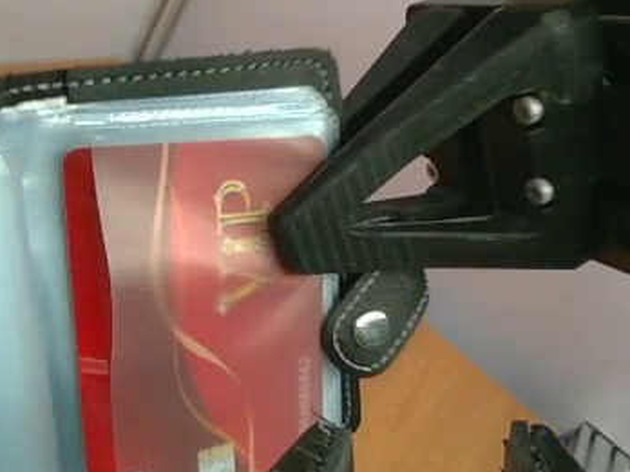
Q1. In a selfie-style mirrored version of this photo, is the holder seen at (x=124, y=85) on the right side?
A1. Yes.

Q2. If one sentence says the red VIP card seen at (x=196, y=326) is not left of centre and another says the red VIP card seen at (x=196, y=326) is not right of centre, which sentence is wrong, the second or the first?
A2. The first.

